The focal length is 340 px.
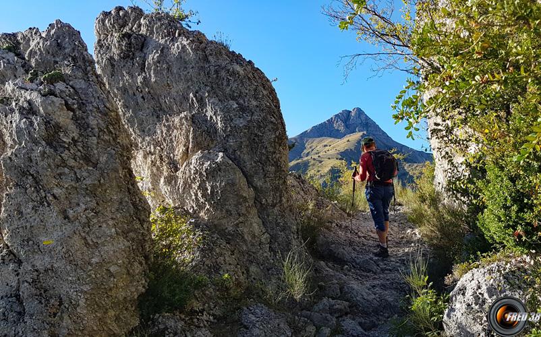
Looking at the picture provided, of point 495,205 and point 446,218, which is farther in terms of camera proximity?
point 446,218

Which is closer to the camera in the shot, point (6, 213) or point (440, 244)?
point (6, 213)

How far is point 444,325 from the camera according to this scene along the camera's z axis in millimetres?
4473

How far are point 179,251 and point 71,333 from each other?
71.8 inches

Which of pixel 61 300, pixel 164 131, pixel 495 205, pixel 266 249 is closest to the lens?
pixel 61 300

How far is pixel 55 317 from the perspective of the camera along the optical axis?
367 centimetres

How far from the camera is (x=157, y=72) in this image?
6.86 meters

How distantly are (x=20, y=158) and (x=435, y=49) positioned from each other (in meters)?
4.83

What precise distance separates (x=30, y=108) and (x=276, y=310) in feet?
14.3

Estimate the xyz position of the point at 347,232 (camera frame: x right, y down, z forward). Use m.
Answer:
(1.97, 1.63, 8.56)

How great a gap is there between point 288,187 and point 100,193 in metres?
3.44

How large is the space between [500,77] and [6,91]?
20.0 feet

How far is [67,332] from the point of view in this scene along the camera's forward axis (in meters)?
3.63

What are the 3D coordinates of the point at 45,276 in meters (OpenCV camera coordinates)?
(-2.56, 1.22, 3.82)

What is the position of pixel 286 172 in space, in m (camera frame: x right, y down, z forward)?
(0.31, 0.07, 6.48)

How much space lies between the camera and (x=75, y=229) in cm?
398

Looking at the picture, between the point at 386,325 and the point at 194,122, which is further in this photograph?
the point at 194,122

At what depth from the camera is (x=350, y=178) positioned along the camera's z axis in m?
18.2

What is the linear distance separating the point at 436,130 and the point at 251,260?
15.0 feet

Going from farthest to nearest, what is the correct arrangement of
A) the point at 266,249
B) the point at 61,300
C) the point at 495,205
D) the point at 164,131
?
the point at 164,131, the point at 266,249, the point at 495,205, the point at 61,300

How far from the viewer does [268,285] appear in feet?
17.6

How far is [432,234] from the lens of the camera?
7.57 metres

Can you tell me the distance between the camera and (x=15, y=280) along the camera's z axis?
3850 mm
